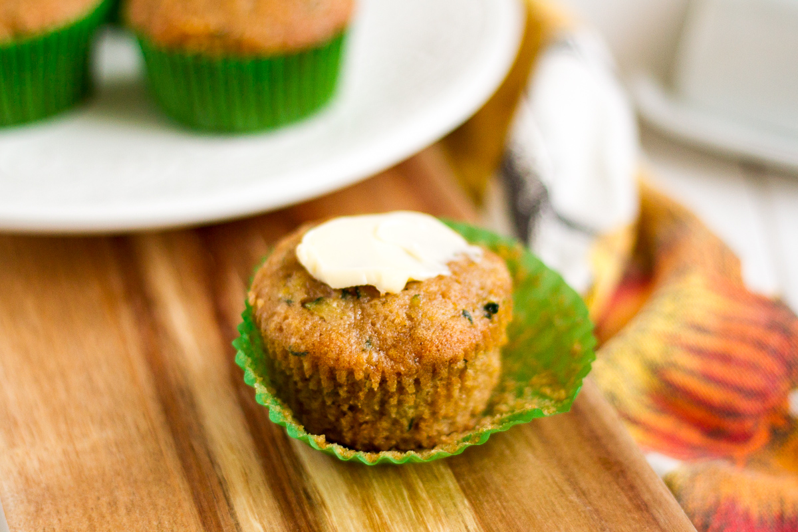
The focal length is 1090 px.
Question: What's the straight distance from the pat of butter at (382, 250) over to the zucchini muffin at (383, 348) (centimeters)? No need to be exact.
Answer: 3

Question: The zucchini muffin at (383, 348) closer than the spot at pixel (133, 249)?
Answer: yes

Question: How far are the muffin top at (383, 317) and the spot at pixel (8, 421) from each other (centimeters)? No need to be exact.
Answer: 11

